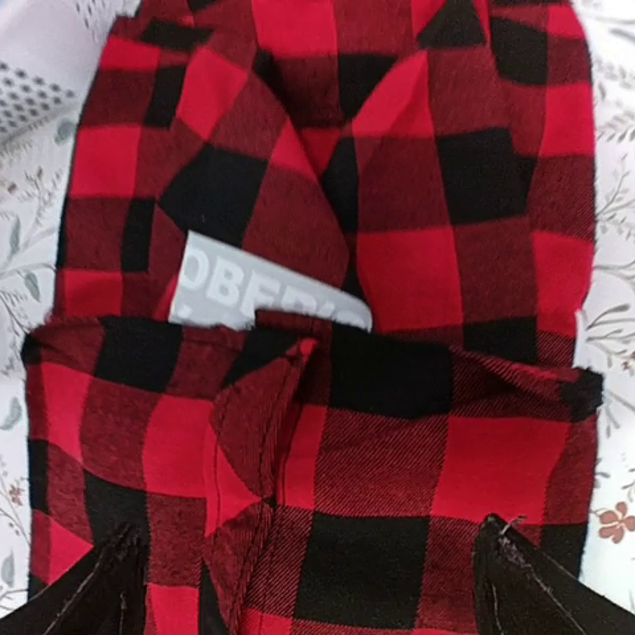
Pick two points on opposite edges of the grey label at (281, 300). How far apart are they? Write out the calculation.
Physical size ≈ 7.3 cm
Endpoints: (179, 276), (371, 322)
Apparent size = √((371 - 179)² + (322 - 276)²) = 197 px
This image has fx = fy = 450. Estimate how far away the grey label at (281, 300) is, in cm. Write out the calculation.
Distance = focal length · physical size / apparent size = 450 · 7.3 / 197 = 16.7 cm
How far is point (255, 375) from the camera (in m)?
0.142
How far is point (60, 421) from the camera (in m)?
0.169
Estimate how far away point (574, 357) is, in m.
0.142
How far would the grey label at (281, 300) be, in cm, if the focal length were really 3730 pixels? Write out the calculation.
Distance = focal length · physical size / apparent size = 3730 · 7.3 / 197 = 138.2 cm
